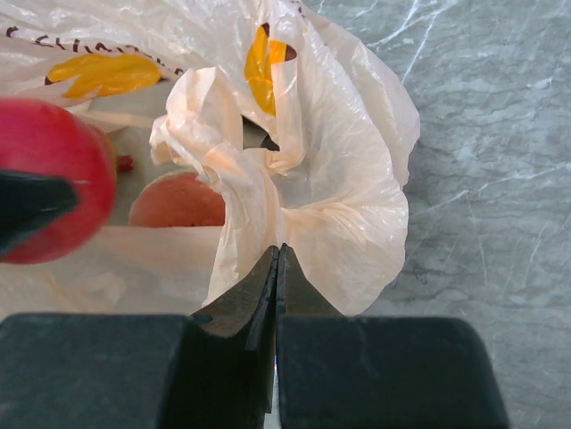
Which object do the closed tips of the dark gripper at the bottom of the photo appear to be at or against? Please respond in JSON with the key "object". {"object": "bag"}
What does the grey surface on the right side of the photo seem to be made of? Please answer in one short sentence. It seems to be made of marble or a marble-like material.
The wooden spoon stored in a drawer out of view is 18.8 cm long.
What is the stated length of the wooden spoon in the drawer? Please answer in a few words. 18.8 cm
Range to the spot located at (177, 200) in m? Reply in plain English. The scene depth at the spot located at (177, 200) is 0.261 metres.
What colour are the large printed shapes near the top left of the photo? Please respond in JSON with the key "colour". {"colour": "yellow-orange"}
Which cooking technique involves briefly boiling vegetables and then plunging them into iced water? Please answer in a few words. Blanching
